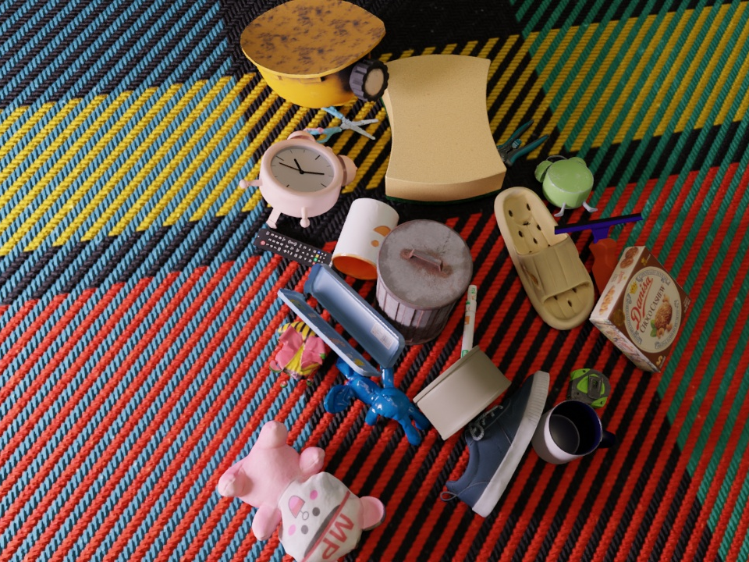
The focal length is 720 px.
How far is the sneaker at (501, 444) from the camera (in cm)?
104.3
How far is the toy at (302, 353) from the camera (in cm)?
107.5
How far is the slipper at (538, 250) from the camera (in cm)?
116.3
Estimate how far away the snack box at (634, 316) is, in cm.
112.7
